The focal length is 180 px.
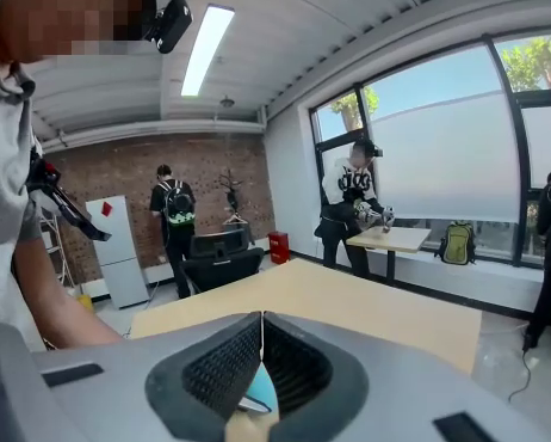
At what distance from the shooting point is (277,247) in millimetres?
3037

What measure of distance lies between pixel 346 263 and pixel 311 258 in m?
0.66

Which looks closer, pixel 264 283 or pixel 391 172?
pixel 264 283

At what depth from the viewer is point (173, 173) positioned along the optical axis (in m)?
2.65

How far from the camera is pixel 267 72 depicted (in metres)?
2.04

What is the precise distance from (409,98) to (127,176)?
155.36 inches

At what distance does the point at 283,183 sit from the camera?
3.31 metres

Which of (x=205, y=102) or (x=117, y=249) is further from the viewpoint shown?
(x=205, y=102)

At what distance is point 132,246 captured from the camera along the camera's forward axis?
190.6 centimetres

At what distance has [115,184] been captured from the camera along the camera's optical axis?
7.034ft

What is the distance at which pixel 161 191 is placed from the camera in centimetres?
174.6

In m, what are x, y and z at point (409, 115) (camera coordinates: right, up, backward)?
(1.559, 1.215, -1.672)

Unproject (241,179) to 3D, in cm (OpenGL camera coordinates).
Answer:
(-63.6, 77.9, -331.9)

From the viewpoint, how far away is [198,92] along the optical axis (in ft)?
5.58

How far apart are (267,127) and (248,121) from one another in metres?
0.40

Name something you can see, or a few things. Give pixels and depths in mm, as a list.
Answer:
- teal bottle (260,390): 347 mm

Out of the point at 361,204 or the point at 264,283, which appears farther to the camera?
the point at 361,204

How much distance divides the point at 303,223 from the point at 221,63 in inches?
103.01
